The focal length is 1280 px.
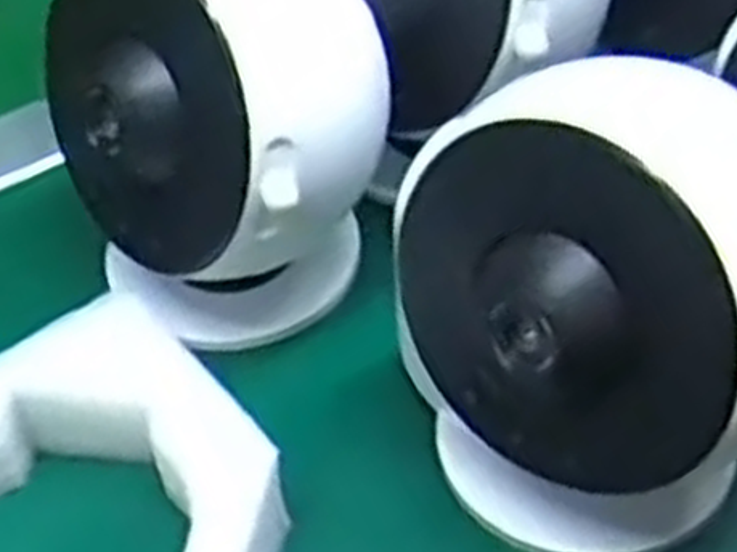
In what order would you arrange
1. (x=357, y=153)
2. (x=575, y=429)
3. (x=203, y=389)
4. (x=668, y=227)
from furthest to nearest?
(x=357, y=153)
(x=203, y=389)
(x=575, y=429)
(x=668, y=227)

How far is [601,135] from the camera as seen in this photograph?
0.288 meters

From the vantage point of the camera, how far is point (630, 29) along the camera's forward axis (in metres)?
0.429

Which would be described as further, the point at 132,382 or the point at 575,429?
the point at 132,382

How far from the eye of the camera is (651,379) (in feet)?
0.980

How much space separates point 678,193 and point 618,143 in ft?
0.059

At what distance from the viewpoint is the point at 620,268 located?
0.295 m

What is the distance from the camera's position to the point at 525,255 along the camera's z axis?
1.017ft

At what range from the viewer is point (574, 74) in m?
0.310

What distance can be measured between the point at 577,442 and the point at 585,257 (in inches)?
1.97

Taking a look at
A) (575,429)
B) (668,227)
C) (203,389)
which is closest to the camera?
(668,227)

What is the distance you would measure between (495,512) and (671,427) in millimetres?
75

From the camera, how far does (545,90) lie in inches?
12.01

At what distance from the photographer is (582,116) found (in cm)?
29.4

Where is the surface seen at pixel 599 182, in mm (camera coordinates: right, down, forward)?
(52, -21, 291)

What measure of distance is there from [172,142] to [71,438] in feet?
0.313

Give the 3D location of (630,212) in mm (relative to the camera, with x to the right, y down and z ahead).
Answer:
(58, -14, 288)

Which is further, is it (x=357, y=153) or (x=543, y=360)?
(x=357, y=153)

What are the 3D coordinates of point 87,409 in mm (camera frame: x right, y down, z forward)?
(-81, 38, 363)

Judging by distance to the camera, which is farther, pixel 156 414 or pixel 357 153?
pixel 357 153

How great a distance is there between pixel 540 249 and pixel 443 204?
0.094 feet

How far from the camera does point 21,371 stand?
36.5cm

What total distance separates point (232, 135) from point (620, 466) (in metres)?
0.134
